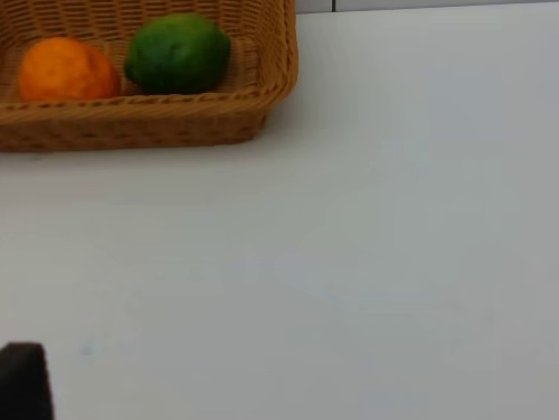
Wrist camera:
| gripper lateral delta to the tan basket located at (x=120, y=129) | left: 11.9 centimeters |
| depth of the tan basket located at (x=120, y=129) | 52.2 centimeters |
